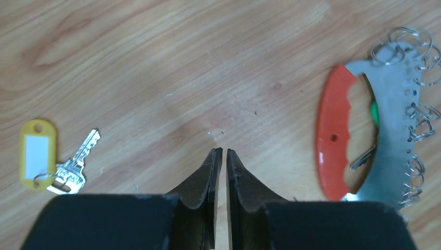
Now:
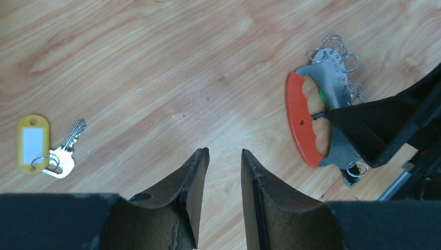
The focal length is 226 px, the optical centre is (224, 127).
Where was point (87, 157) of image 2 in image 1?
[100, 174]
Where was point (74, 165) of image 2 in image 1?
[84, 182]
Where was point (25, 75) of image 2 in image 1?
[29, 69]
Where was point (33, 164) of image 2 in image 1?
[36, 180]
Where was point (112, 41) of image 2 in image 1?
[139, 29]
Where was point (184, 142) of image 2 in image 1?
hidden
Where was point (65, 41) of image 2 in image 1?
[79, 25]
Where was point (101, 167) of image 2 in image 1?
[116, 188]
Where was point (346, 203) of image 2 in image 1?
on the gripper
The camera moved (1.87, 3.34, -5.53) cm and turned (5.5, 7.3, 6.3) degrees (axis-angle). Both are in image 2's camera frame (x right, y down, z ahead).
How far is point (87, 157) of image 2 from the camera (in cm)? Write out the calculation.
Match in image 1: (100, 174)
Lens distortion: small
Corrected for the turn = (100, 174) rotated by (-5.5, -7.3, -6.3) degrees = (63, 219)
Shift in y = 219 - 157 = 62 px
Pixels from centre = 219 - 127 = 92 px
Depth = (focal length × move down - pixels from centre × move ahead) / shift = (226 × 3.34 - 92 × (-5.53)) / 62 = (754.84 - (-508.76)) / 62 = 1263.6 / 62 = 20.4 cm
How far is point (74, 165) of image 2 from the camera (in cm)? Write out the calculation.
Match in image 1: (84, 182)
Lens distortion: small
Corrected for the turn = (84, 182) rotated by (-5.5, -7.3, -6.3) degrees = (44, 231)
Shift in y = 231 - 165 = 66 px
Pixels from centre = 231 - 127 = 104 px
Depth = (focal length × move down - pixels from centre × move ahead) / shift = (226 × 3.34 - 104 × (-5.53)) / 66 = (754.84 - (-575.12)) / 66 = 1329.96 / 66 = 20.2 cm
